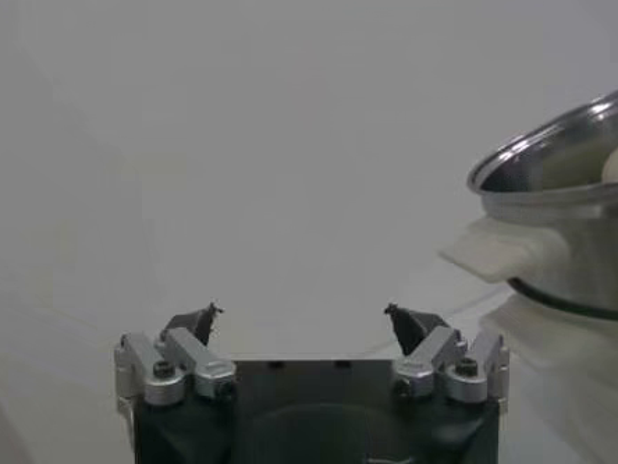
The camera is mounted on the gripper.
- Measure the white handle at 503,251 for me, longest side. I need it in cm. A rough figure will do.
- Roughly 7 cm.
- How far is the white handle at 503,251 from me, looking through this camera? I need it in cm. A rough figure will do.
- Roughly 26 cm.
